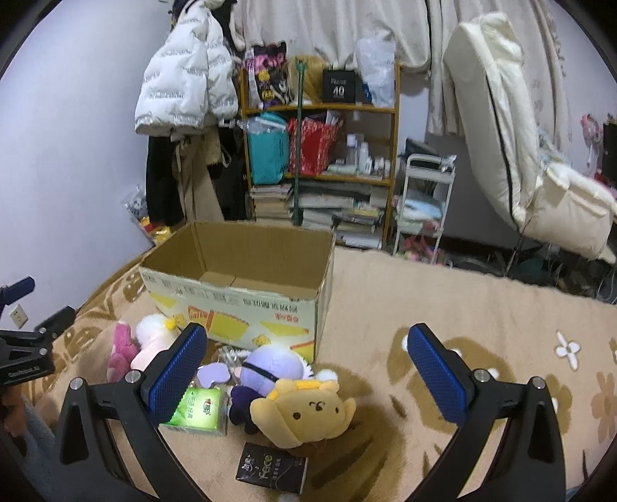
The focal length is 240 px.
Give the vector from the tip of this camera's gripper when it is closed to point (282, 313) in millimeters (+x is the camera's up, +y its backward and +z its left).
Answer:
(-20, -103, 27)

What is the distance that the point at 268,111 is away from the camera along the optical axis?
3.010 feet

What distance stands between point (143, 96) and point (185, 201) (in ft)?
1.924

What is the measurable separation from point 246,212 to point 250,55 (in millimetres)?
807

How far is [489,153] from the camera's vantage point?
552 millimetres

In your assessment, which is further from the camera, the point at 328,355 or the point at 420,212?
the point at 420,212

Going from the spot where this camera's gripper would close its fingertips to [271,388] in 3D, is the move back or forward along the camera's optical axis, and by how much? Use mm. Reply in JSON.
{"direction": "forward", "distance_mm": 84}

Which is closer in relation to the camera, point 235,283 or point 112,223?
point 235,283

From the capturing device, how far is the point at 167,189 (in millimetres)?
950

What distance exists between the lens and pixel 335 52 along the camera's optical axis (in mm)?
826

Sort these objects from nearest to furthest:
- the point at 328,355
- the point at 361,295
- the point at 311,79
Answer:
the point at 328,355 → the point at 361,295 → the point at 311,79

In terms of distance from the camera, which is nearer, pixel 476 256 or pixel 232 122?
pixel 232 122

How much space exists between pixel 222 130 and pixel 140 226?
64.8 centimetres

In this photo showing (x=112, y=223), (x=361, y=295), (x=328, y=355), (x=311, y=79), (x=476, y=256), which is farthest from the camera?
(x=476, y=256)

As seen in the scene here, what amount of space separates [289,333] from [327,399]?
8.4 cm

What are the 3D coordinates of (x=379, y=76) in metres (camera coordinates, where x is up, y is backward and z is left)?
(0.735, -0.737, -0.295)

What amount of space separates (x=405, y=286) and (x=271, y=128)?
85.2cm

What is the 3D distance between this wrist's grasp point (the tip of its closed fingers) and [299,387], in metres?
0.112

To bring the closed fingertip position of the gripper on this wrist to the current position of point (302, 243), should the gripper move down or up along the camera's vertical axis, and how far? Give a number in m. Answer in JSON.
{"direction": "up", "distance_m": 0.056}

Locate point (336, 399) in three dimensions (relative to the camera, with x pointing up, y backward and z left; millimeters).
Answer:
(-140, -203, -28)

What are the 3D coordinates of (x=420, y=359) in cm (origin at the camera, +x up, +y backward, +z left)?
(-4.5, -8.8, -4.9)

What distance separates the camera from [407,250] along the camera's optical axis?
1089mm

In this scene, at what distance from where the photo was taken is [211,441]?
187 mm

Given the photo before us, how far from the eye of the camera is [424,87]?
34.25 inches

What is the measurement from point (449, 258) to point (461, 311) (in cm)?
97.1

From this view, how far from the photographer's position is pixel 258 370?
8.74 inches

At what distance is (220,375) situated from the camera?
0.837 feet
